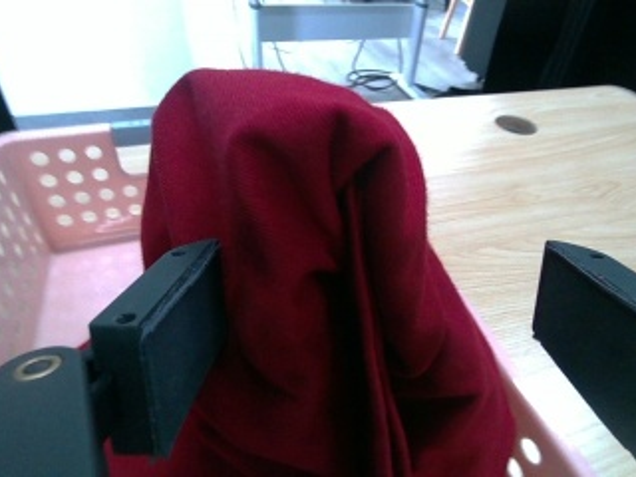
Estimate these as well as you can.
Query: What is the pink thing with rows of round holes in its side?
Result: It is a plastic basket.
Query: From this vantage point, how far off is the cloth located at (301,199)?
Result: Roughly 6.7 centimetres
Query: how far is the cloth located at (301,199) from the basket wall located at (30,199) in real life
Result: Roughly 29.2 centimetres
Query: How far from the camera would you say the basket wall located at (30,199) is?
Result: Roughly 29.3 centimetres
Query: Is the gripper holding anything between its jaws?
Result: The jaws are wide open and don't appear to be gripping anything, though the left one is right up against a red cloth.
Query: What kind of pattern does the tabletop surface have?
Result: Light wood grain
